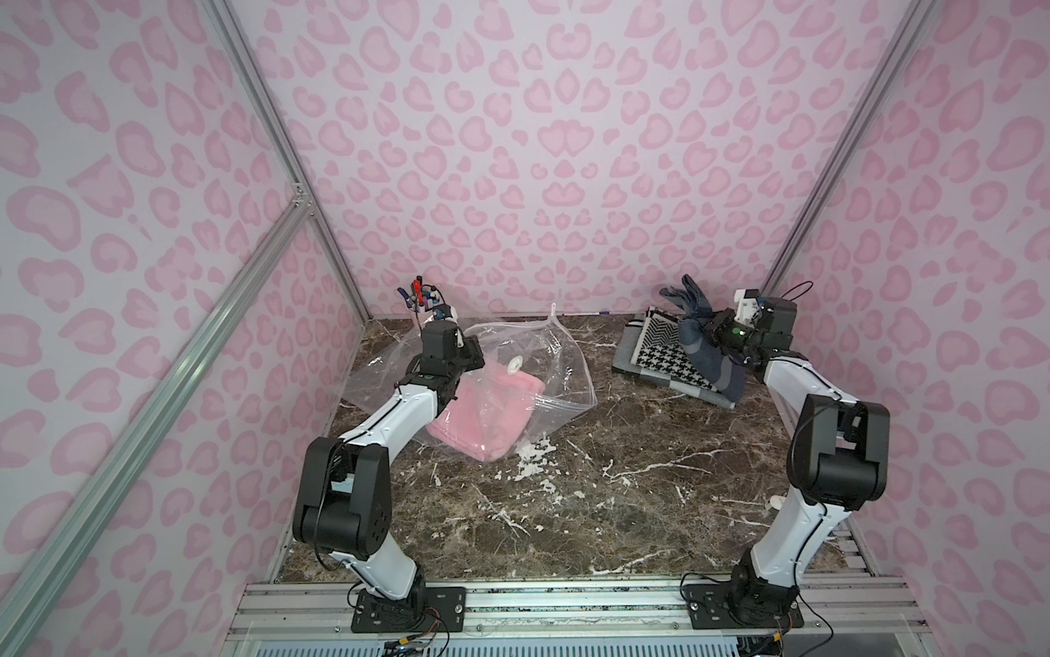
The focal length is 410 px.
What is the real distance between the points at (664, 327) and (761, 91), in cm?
55.0
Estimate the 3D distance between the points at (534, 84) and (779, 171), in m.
0.588
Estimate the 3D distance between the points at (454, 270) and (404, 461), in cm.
52.7
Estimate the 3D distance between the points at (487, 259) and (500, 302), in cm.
16.3
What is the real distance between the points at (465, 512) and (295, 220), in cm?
72.3
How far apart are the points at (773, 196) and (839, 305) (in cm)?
30.0
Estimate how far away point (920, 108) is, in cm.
73.8
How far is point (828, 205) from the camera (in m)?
0.964
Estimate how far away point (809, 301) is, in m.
1.045
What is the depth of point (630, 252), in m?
1.111
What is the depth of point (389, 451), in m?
0.489
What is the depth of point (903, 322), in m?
0.786
